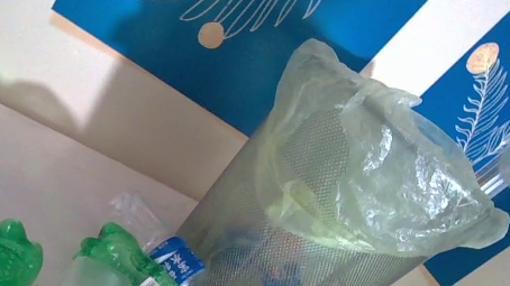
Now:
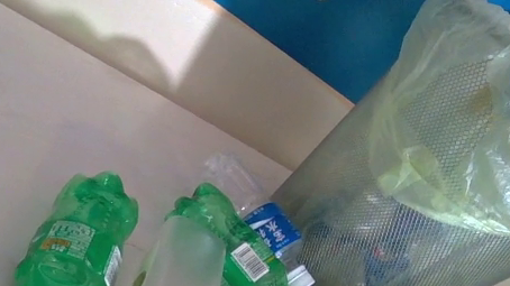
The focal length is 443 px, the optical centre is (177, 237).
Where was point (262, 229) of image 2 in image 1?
[167, 262]
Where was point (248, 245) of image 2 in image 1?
[153, 279]
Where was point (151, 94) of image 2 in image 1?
[57, 137]
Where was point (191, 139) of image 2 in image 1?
[99, 178]
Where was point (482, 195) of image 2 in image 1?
[350, 219]
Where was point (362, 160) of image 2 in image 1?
[252, 194]
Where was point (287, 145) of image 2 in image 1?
[193, 178]
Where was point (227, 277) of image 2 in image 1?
out of view
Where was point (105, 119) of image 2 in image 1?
[10, 164]
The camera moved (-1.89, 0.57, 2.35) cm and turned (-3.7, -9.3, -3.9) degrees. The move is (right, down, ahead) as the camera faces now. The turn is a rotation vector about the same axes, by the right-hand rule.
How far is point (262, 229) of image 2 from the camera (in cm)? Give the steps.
In image 1: (167, 262)
Lens distortion: small
Without the rotation = (167, 262) rotated by (3.7, 9.3, 3.9) degrees = (239, 235)
Shift in x = 239 - 262 = -23 px
Pixels from centre = 239 - 177 = 62 px
Depth = (focal length * move right - pixels from centre * move ahead) / shift = (443 * (-1.89) - 62 * 2.35) / (-23) = (-837.27 - 145.7) / (-23) = -982.97 / (-23) = 42.7 cm
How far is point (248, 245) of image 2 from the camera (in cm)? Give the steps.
In image 1: (153, 279)
Lens distortion: small
Without the rotation = (153, 279) rotated by (3.7, 9.3, 3.9) degrees = (223, 251)
Shift in x = 223 - 248 = -25 px
Pixels from centre = 223 - 177 = 46 px
Depth = (focal length * move right - pixels from centre * move ahead) / shift = (443 * (-1.89) - 46 * 2.35) / (-25) = (-837.27 - 108.1) / (-25) = -945.37 / (-25) = 37.8 cm
